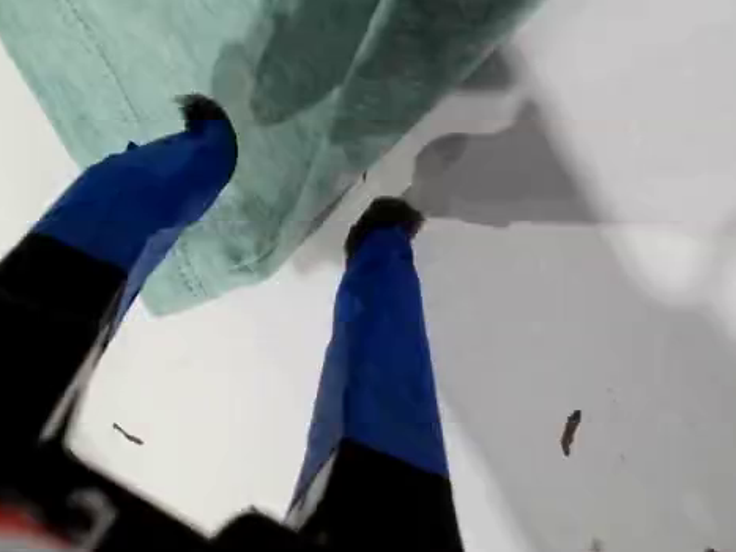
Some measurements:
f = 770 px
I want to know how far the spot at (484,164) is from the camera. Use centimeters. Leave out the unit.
13.6
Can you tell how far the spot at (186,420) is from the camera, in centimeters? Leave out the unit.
21.5
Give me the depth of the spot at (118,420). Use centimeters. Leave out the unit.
23.1
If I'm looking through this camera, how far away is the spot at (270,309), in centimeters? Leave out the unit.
17.7
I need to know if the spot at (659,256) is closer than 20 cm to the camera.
Yes
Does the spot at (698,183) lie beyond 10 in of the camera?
No
